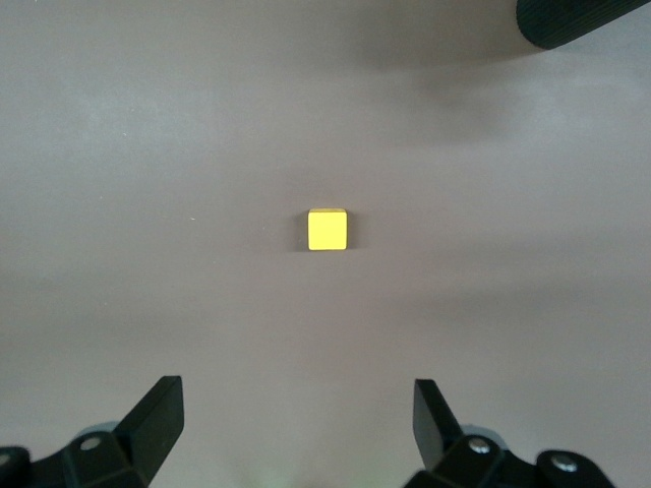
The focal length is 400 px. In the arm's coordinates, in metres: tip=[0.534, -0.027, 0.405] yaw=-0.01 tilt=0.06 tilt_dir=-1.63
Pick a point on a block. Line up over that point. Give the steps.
Block: pixel (328, 229)
Where the gripper would land: (317, 243)
Gap right in the picture ≈ 0.013 m
Gap up in the picture ≈ 0.018 m
Picture right, in the arm's axes = (cos(yaw), sin(yaw)) = (cos(-0.01), sin(-0.01)) = (1.000, -0.010)
Picture up, in the arm's axes = (-sin(yaw), cos(yaw)) = (0.010, 1.000)
Move = gap right * picture right + gap up * picture up = 0.013 * (1.000, -0.010) + 0.018 * (0.010, 1.000) = (0.013, 0.018) m
Goal = tip + move = (0.534, -0.027) + (0.013, 0.018) = (0.547, -0.009) m
Distance to move = sqrt(0.013^2 + 0.018^2) = 0.022 m
Lined up to begin with (within 0.02 m)? 0.022 >= 0.02, so no
